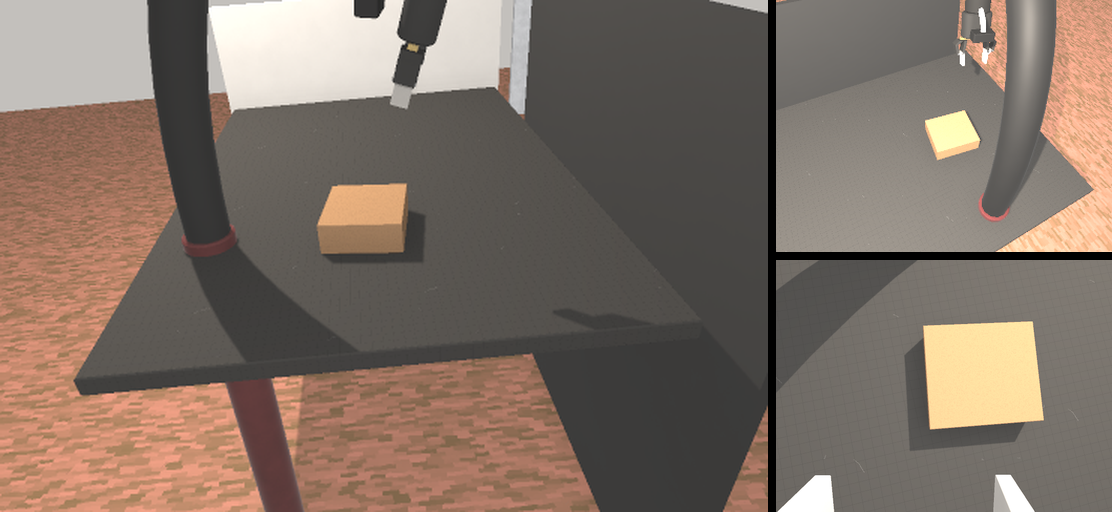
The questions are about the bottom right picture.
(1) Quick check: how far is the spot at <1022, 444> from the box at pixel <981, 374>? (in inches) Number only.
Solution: 5.2
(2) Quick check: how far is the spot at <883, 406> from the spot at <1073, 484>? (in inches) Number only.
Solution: 12.0
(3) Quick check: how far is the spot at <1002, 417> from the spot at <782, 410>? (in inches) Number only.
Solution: 11.9
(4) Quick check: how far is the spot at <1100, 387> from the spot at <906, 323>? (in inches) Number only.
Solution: 12.5
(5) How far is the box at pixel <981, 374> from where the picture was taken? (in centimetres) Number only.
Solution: 30.7
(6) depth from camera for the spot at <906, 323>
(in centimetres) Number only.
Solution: 35.9
